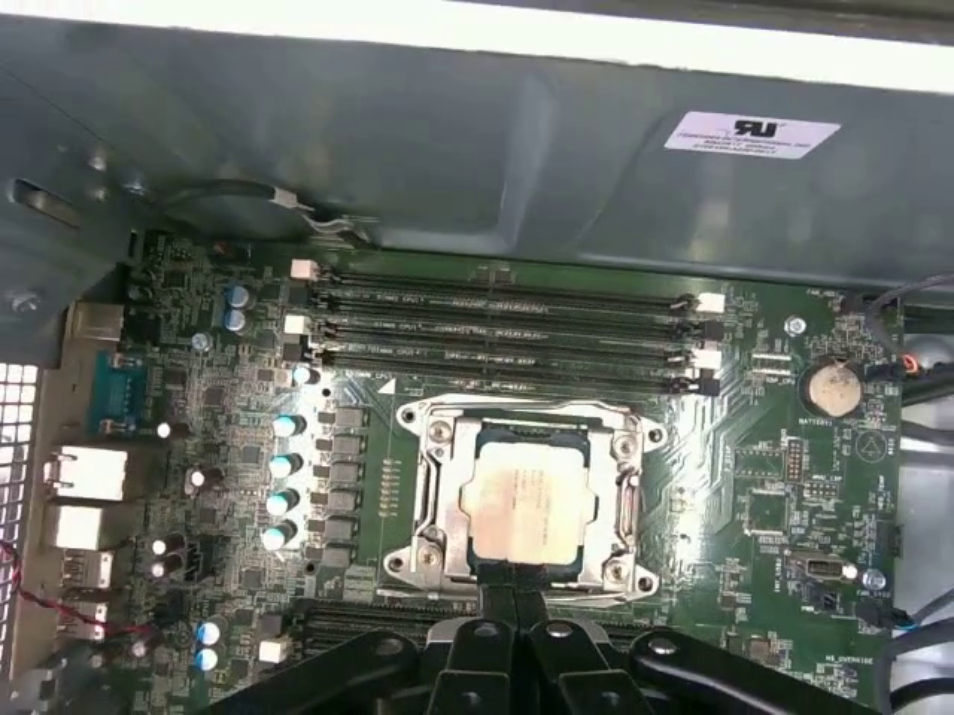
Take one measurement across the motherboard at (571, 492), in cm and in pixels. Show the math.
Physical span ≈ 28.7 cm
Edges: (157, 474), (895, 507)
Apparent span = sqrt((895 - 157)^2 + (507 - 474)^2) = 739 px
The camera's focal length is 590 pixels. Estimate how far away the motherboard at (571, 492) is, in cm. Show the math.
Distance from the camera = focal length * physical span / apparent span = 590 * 28.7 / 739 = 22.9 cm
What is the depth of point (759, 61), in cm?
8.2
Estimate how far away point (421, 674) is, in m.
0.106
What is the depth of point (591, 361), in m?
0.229
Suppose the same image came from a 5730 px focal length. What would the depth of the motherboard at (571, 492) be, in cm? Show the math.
Distance from the camera = focal length * physical span / apparent span = 5730 * 28.7 / 739 = 222.5 cm
